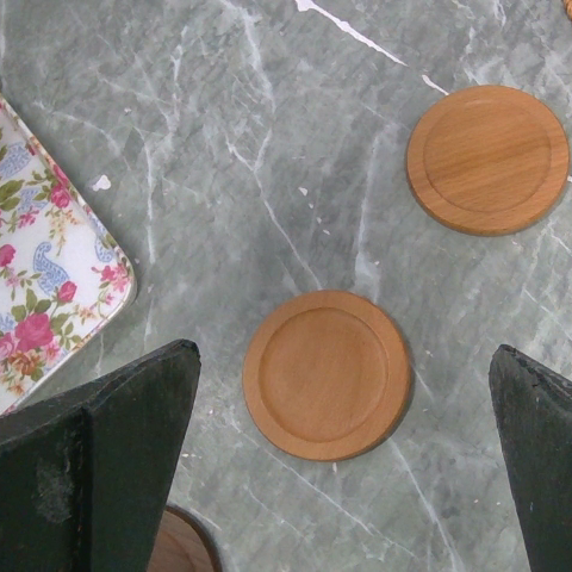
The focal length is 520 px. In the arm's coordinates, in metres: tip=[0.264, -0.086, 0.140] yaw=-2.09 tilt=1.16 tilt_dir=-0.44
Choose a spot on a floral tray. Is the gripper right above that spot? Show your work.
Floral tray: pixel (0, 303)
Where the gripper would land: (392, 385)
Gap right in the picture ~ -0.245 m
Gap up in the picture ~ 0.050 m
Picture right, in the arm's axes = (cos(yaw), sin(yaw)) = (cos(-2.09), sin(-2.09)) = (-0.496, -0.868)
Picture up, in the arm's axes = (-sin(yaw), cos(yaw)) = (0.868, -0.496)
Move = gap right * picture right + gap up * picture up = -0.245 * (-0.496, -0.868) + 0.050 * (0.868, -0.496) = (0.165, 0.188) m
Target = tip + move = (0.264, -0.086) + (0.165, 0.188) = (0.429, 0.102) m
Distance to move = sqrt(0.165**2 + 0.188**2) = 0.250 m
Lined up (within 0.02 m)? 0.250 >= 0.02, so no
